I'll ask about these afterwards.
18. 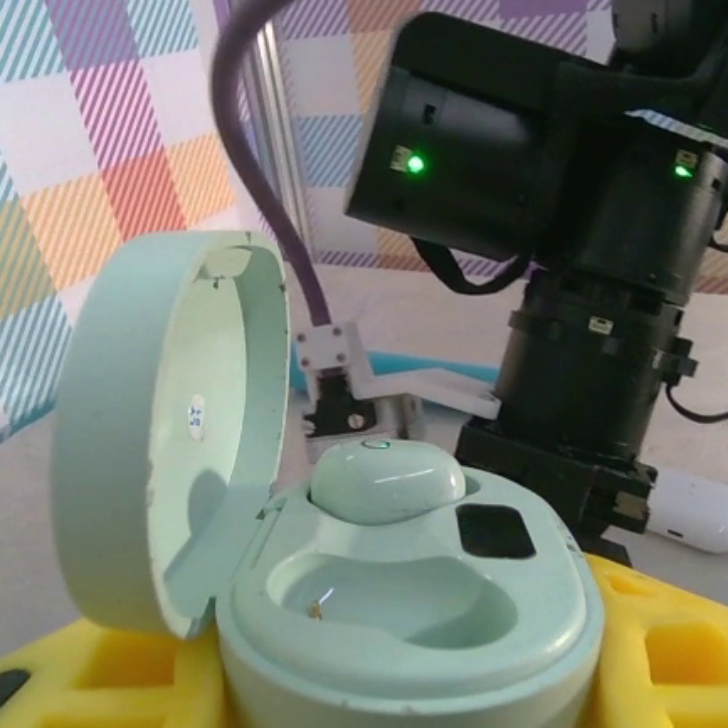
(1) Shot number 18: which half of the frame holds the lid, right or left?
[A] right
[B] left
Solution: [B]
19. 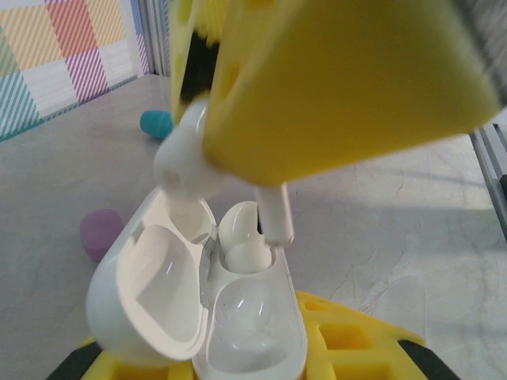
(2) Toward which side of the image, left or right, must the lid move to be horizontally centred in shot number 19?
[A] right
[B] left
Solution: [A]
